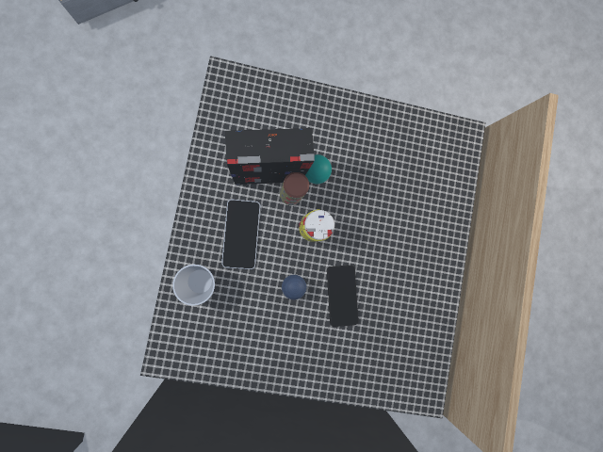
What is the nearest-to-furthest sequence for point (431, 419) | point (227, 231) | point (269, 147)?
point (269, 147), point (227, 231), point (431, 419)

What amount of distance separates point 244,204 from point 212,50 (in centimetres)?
129.0

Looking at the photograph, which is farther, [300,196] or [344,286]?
[344,286]

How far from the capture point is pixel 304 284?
0.777 meters

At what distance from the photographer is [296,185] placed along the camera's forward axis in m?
0.697

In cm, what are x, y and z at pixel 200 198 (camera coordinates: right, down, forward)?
(-23.6, -6.5, 80.5)

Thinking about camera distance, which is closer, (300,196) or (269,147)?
(269,147)

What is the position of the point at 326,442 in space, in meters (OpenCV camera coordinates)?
(0.065, 0.561, 0.898)

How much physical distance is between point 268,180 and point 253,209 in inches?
3.09

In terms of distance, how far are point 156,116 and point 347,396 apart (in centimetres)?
151.7

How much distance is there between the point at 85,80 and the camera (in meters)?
1.657

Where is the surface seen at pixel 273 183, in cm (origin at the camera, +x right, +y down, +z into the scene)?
(-6.7, -10.3, 82.7)

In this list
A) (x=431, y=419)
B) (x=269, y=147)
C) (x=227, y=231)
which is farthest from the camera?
(x=431, y=419)

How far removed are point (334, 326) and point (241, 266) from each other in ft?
0.846

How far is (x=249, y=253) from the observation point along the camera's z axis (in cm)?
80.2

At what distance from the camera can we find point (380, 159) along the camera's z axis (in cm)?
86.3

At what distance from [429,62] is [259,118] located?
145.3 centimetres

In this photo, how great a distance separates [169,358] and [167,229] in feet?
3.253

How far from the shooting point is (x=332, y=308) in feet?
2.681

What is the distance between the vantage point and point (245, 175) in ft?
2.359

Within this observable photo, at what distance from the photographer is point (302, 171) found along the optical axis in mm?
723

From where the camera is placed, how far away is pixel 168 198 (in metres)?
1.669
